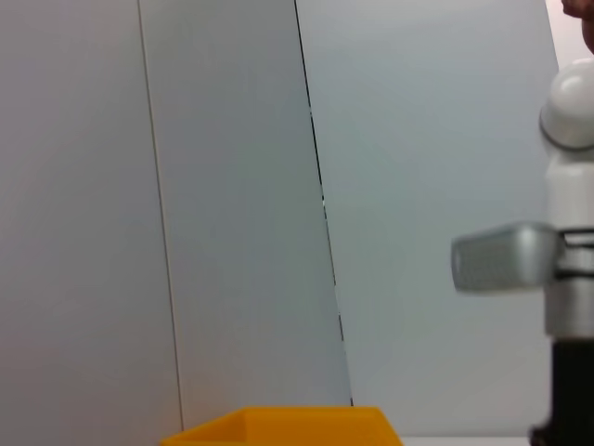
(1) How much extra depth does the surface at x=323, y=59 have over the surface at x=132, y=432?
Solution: Roughly 0.458 m.
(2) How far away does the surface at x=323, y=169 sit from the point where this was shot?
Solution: Roughly 1.026 m.
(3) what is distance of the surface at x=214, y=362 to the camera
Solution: Roughly 0.698 m.
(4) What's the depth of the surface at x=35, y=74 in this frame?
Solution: Roughly 0.542 m.
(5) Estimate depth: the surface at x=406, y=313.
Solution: Roughly 0.957 m.
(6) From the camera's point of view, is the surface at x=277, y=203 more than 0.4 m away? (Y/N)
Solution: Y.
